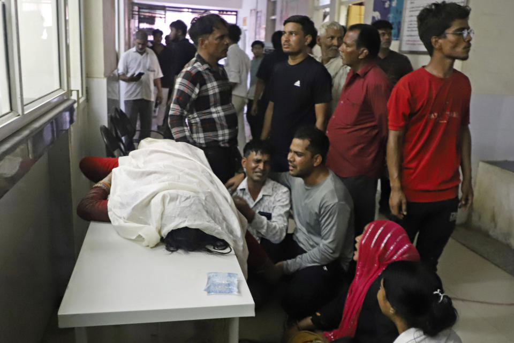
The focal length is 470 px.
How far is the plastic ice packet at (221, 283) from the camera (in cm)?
137.8
